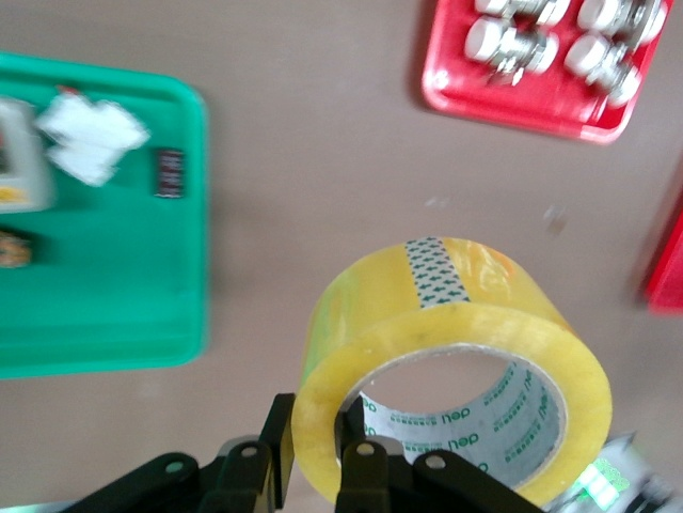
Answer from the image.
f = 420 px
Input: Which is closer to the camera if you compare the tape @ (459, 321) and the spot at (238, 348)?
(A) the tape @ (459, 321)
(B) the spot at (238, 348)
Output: A
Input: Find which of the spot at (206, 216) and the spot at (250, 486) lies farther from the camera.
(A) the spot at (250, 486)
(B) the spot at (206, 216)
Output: B
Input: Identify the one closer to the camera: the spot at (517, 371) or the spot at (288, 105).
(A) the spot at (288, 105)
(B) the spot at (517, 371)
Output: B
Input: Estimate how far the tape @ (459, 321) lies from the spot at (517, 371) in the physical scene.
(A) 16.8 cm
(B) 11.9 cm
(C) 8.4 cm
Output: C
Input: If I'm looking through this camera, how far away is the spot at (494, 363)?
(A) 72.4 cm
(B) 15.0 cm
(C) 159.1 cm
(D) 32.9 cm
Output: A
